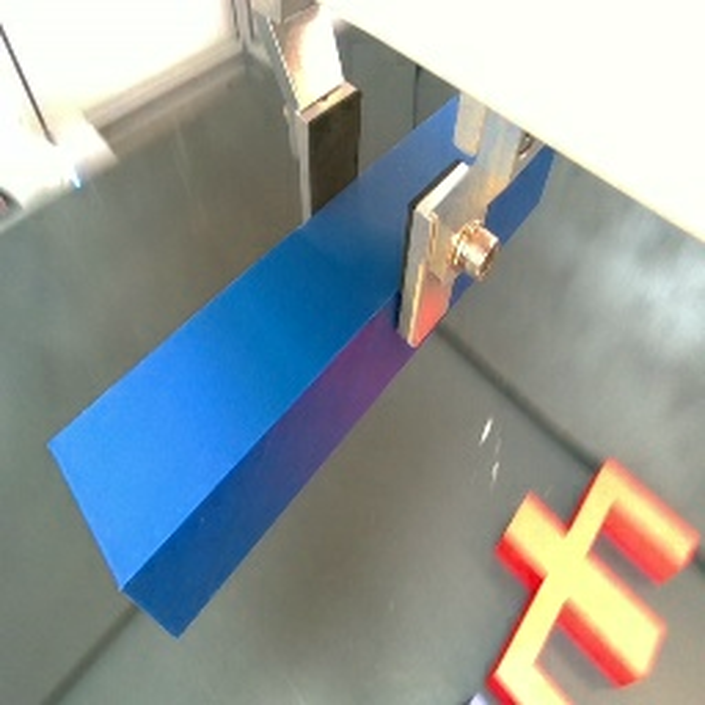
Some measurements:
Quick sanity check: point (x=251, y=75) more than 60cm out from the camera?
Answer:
No.
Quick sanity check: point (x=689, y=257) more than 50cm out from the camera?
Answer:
No.
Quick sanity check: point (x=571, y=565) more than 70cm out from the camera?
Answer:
No.
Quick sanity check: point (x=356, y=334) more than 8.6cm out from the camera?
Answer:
Yes.
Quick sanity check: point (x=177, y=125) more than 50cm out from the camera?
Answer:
No.
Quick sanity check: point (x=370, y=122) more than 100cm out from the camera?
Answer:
No.
